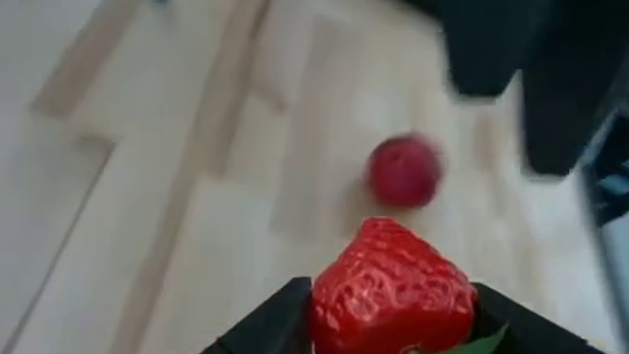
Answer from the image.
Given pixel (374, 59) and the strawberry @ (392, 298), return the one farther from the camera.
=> Pixel (374, 59).
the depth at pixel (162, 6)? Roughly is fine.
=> 334 mm.
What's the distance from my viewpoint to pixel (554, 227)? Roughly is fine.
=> 383 mm.
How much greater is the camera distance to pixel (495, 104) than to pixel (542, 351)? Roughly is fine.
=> 383 mm.
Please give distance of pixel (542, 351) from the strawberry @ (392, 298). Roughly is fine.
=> 25 mm.
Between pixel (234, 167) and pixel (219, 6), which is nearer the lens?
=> Pixel (234, 167).
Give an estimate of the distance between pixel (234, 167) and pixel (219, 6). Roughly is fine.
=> 139 mm.
